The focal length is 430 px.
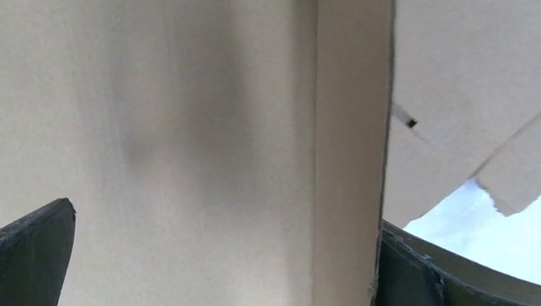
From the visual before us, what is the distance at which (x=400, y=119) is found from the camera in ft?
0.70

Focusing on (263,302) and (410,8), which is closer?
(410,8)

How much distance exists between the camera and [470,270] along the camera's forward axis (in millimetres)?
92

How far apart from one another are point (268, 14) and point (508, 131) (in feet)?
0.42

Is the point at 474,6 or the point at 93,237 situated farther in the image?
the point at 93,237

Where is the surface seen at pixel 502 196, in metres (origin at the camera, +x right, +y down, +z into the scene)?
(0.112, 0.021, 0.225)

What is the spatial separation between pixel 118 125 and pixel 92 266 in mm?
86

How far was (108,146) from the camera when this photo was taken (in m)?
0.20

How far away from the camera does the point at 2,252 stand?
0.09m

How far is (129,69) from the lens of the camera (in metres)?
0.19

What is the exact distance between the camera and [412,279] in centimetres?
9.4

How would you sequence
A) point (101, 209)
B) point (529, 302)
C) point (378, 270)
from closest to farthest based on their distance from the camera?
point (529, 302) → point (378, 270) → point (101, 209)

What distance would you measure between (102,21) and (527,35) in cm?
18.8

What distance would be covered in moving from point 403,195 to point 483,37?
3.25 inches

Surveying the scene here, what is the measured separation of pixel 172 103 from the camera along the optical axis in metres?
0.20

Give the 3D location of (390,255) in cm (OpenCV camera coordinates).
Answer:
(2.7, 2.4, 10.4)

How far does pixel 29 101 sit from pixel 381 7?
17.0cm

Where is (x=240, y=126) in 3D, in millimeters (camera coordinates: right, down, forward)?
(-15, -12, 200)

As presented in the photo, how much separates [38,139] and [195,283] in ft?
0.37

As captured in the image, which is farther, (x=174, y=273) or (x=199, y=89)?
(x=174, y=273)

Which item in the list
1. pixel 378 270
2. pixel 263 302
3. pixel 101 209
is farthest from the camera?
pixel 263 302

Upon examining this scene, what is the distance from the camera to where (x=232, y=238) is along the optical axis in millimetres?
223

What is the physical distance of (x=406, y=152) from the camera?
21.9 cm
